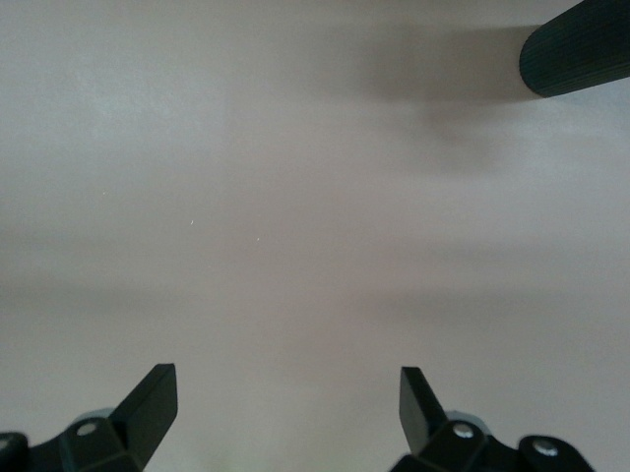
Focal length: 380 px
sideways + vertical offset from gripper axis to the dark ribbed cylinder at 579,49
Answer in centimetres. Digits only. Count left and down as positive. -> [-28.8, -22.9]
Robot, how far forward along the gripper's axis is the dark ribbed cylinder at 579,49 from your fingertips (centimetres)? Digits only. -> 25.8
